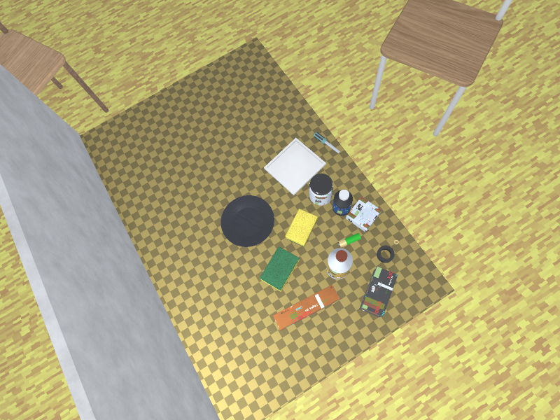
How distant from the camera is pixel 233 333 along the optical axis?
3.782 ft

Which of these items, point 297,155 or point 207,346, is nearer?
point 207,346

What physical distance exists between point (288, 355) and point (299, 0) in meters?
2.25

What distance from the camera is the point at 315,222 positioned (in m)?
1.22

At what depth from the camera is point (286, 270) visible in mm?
1165

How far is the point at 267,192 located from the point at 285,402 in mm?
638

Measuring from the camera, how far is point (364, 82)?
2.25m

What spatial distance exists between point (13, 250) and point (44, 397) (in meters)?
0.79

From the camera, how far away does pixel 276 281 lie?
1.16m

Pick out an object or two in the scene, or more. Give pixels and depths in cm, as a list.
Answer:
- bottle (342, 202): 115.4 cm
- sponge (279, 269): 116.8 cm

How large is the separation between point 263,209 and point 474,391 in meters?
1.28

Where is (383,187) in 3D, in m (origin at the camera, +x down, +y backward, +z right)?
(-0.116, -2.030, 0.545)

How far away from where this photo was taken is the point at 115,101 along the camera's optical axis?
7.730 feet

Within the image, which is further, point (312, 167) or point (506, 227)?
point (506, 227)

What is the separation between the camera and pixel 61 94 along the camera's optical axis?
240.8cm

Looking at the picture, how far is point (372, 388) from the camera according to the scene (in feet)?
5.67

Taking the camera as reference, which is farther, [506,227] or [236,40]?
[236,40]

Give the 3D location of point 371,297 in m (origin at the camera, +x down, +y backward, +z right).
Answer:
(0.245, -1.082, 0.257)
